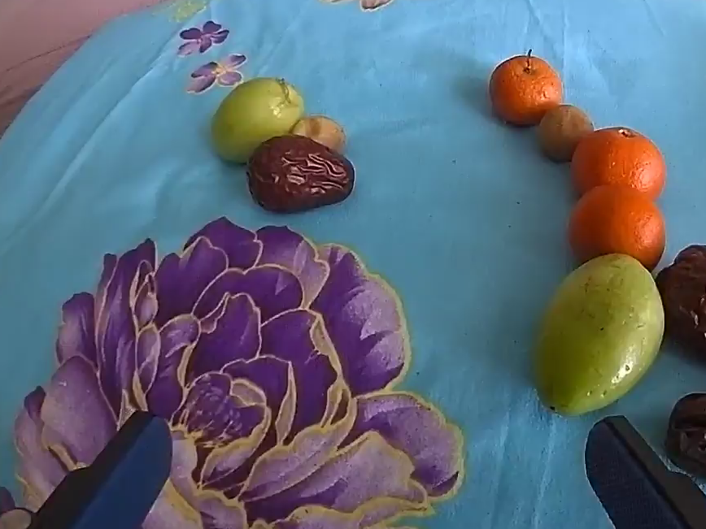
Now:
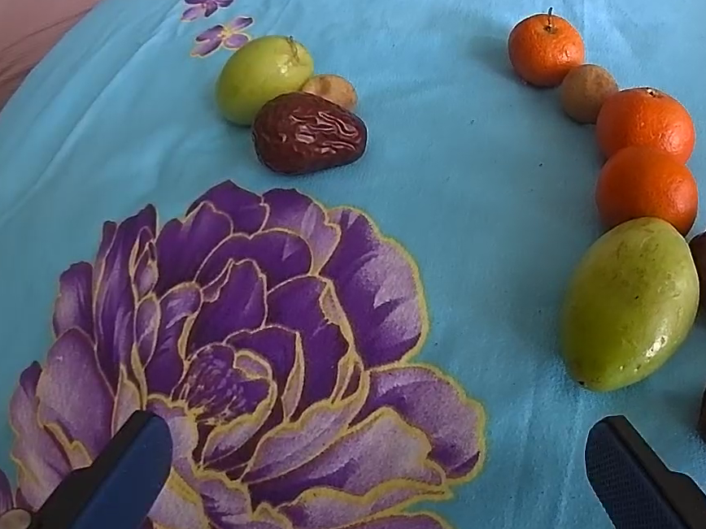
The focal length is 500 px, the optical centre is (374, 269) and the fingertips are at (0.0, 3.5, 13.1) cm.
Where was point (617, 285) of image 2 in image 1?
[585, 317]
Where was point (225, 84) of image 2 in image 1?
[220, 124]
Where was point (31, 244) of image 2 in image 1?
[33, 272]
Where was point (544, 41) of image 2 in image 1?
[523, 82]
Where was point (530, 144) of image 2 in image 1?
[509, 182]
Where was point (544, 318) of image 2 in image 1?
[519, 348]
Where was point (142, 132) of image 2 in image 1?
[141, 165]
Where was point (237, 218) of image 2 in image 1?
[232, 253]
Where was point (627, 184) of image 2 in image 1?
[598, 221]
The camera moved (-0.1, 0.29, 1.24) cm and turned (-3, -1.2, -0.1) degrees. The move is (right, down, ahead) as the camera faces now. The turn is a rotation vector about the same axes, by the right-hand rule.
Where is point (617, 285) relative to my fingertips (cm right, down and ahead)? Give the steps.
Match in image 1: (585, 317)
Lens distortion: too large to triangulate
Depth by eye: about 11.9 cm
Right of the camera: about 6.3 cm
Down from the camera: about 0.4 cm
Offset = (right, down, depth) - fingertips = (6.3, 0.4, 11.9) - (0.0, 3.5, 13.1) = (6.3, -3.1, -1.2) cm
Would the fingertips close on that exact spot? no
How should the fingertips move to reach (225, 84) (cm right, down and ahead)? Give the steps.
Match in image 1: (220, 124)
Lens distortion: too large to triangulate
Depth by eye: about 21.2 cm
Right of the camera: about -6.9 cm
Down from the camera: about -8.5 cm
Offset = (right, down, depth) - fingertips = (-6.9, -8.5, 21.2) - (0.0, 3.5, 13.1) = (-6.9, -12.0, 8.1) cm
Would the fingertips close on that exact spot? no
